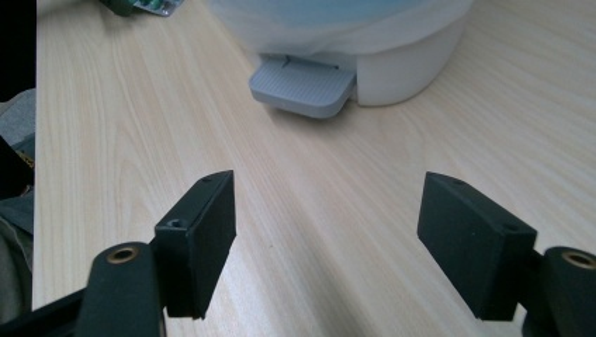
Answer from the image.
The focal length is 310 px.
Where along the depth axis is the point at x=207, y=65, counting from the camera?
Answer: 274 mm.
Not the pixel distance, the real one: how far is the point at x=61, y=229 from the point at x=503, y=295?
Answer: 240 mm.
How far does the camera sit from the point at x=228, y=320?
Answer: 152 mm.
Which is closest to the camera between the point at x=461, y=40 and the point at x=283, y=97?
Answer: The point at x=283, y=97.
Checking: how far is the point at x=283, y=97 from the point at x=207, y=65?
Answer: 119 mm.
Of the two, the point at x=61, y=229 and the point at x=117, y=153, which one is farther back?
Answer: The point at x=117, y=153.
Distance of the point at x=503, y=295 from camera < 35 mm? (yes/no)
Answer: No.
